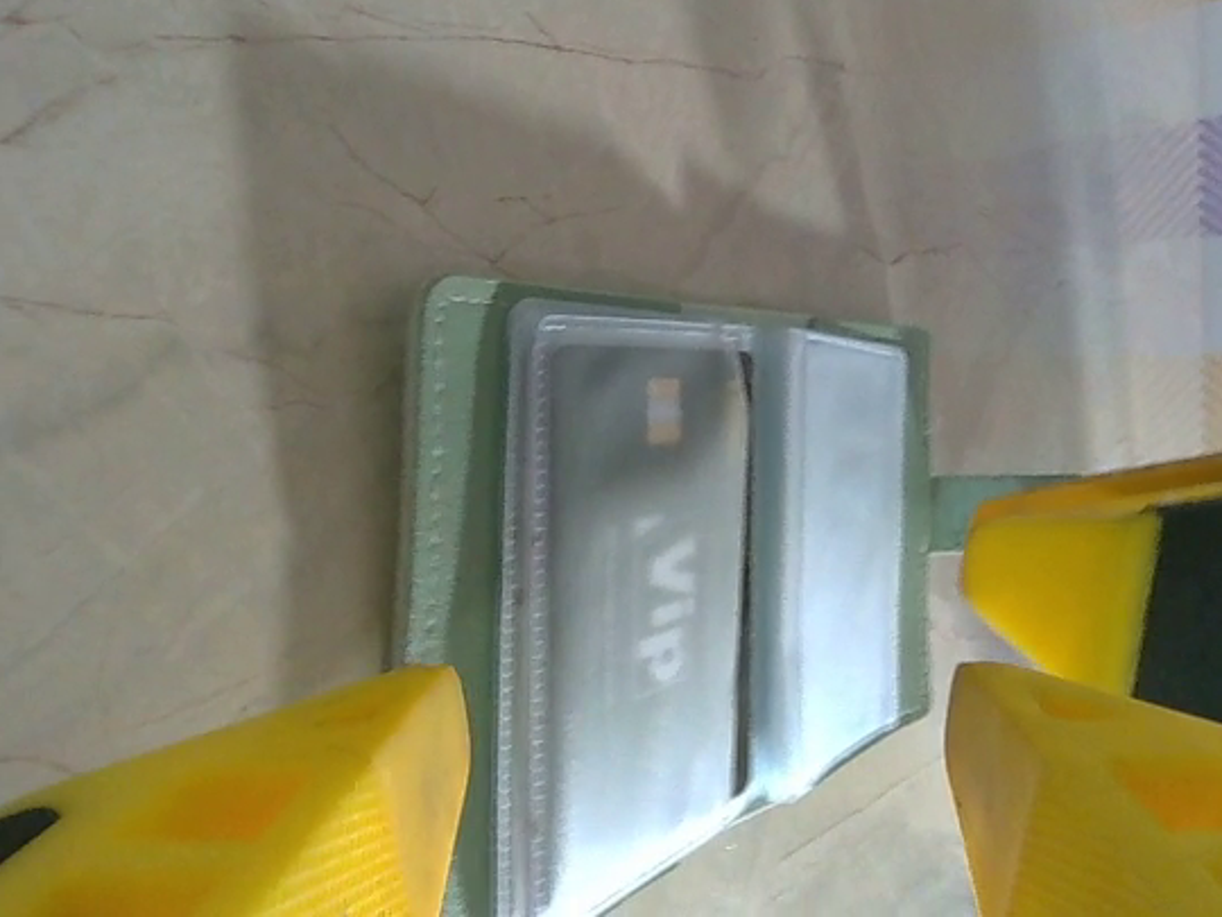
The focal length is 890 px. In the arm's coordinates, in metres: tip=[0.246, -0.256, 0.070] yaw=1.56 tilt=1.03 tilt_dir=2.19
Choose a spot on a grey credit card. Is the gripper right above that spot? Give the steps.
Grey credit card: pixel (637, 424)
Going straight down, the gripper lands at: (445, 656)
Gap right in the image ~ 0.035 m
Gap up in the image ~ 0.031 m
Image right, in the arm's axes = (cos(yaw), sin(yaw)) = (cos(1.56), sin(1.56)) = (0.011, 1.000)
Image up, in the arm's axes = (-sin(yaw), cos(yaw)) = (-1.000, 0.011)
Move = gap right * image right + gap up * image up = 0.035 * (0.011, 1.000) + 0.031 * (-1.000, 0.011) = (-0.031, 0.035) m
Target = tip + move = (0.246, -0.256) + (-0.031, 0.035) = (0.215, -0.221) m
Length of the move = sqrt((-0.031)**2 + 0.035**2) = 0.047 m
Lined up (within 0.02 m)? 0.047 >= 0.02, so no
